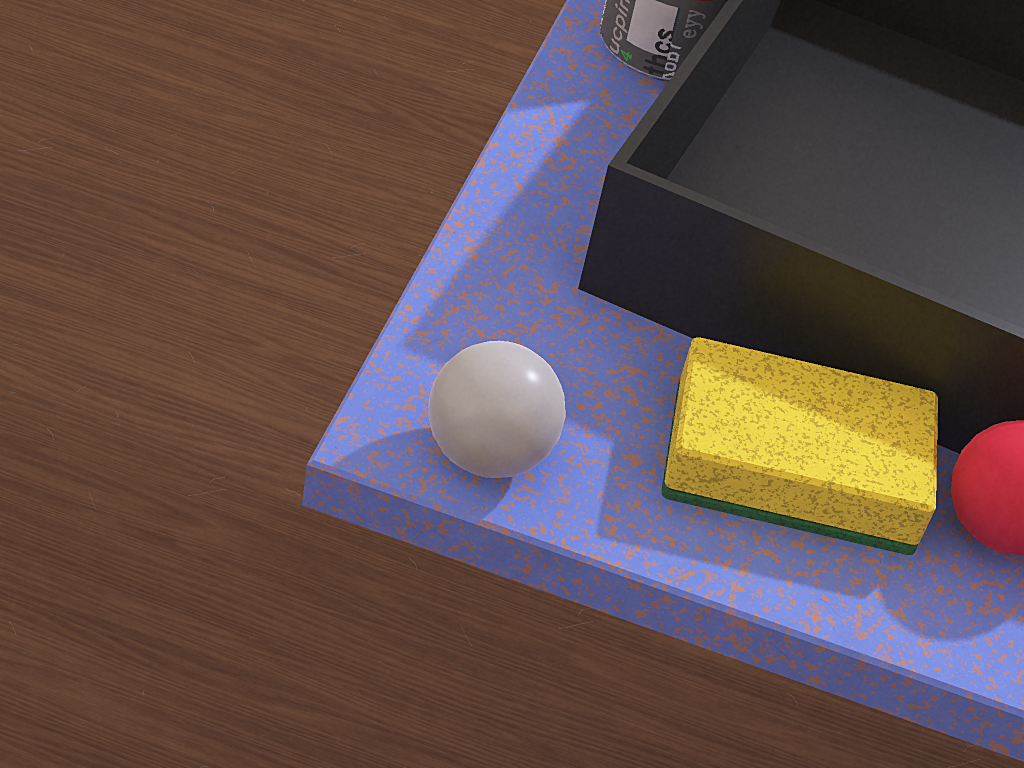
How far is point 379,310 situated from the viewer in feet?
6.59

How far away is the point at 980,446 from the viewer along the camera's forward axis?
811mm

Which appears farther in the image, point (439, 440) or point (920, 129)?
point (920, 129)

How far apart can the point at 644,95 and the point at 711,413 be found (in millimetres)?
258

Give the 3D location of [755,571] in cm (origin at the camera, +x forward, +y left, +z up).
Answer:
(80.5, -10.0, -7.7)

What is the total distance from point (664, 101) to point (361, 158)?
1.31 metres

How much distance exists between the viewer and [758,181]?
0.98 metres

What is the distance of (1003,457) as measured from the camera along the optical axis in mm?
800

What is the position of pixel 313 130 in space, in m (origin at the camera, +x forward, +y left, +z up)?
(2.195, 0.223, 0.285)

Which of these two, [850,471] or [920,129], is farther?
[920,129]

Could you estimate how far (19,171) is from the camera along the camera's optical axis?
2.07 m

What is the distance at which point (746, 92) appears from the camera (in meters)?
1.03

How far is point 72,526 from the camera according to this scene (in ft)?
5.76

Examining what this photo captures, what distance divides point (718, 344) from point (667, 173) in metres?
0.14

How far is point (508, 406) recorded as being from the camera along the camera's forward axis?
2.555 feet

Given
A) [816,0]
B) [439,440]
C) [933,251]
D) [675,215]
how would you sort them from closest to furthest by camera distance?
[439,440]
[675,215]
[933,251]
[816,0]

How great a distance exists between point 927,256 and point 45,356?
3.753 ft
